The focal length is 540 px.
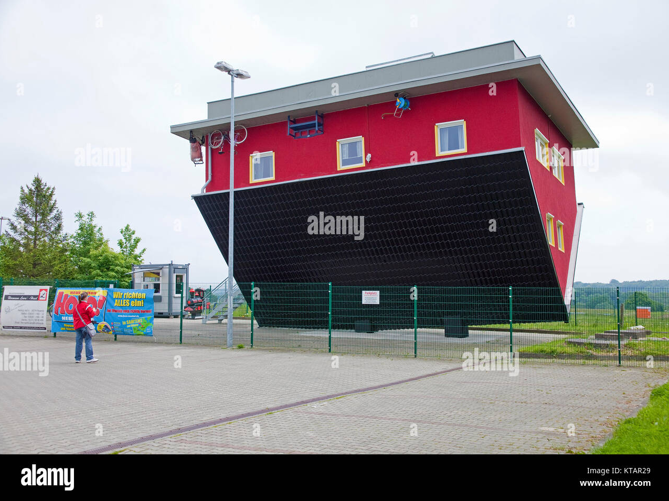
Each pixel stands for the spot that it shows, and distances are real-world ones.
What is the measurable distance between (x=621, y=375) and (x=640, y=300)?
3.31 m

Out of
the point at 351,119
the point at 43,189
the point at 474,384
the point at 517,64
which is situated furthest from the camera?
the point at 43,189

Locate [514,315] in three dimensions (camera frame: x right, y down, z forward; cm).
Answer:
(519, 187, 1558)

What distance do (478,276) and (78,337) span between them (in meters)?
12.9

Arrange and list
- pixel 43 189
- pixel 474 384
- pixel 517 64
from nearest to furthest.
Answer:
1. pixel 474 384
2. pixel 517 64
3. pixel 43 189

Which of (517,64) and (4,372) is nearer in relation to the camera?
(4,372)

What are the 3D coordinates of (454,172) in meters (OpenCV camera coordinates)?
(3.93, -2.55, 17.66)

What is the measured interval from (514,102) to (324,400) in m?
12.4

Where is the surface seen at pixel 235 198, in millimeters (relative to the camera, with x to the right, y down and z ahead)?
(-4047, -2130, 22072)

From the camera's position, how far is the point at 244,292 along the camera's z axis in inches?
902

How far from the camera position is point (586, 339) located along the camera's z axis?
53.1ft

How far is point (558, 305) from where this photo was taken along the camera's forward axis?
16296mm

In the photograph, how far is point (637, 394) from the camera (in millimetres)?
9573

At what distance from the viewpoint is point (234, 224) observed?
22.8m

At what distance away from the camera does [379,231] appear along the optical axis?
20.1 m

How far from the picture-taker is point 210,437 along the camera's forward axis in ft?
21.5

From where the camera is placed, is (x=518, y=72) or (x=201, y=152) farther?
(x=201, y=152)

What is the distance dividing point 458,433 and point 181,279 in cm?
2944

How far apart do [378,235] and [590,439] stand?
14.2 meters

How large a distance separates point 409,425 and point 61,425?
4.62m

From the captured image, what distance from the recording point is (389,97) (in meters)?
19.4

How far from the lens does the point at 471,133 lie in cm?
1793
